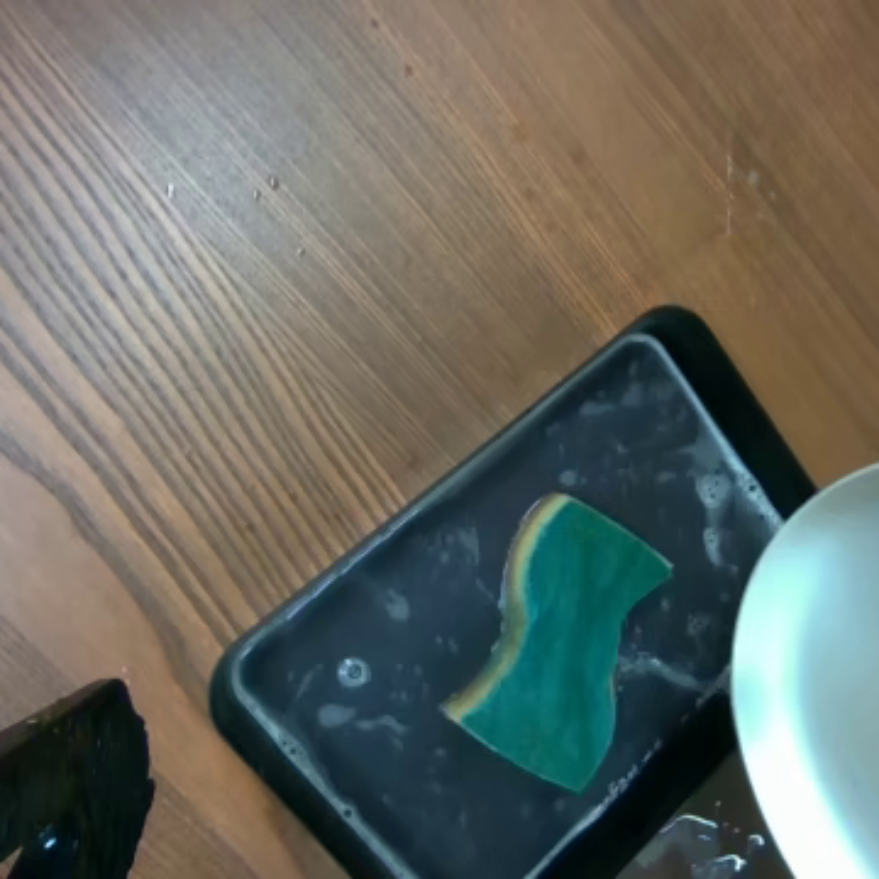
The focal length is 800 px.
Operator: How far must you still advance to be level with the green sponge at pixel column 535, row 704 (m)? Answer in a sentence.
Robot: Counting only the direction the gripper points, the green sponge at pixel column 535, row 704 is ahead of the jaw tips by 0.196 m.
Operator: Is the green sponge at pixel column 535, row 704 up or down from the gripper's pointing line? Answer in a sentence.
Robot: To aim directly at the green sponge at pixel column 535, row 704, the end effector must shift, in its own frame, down.
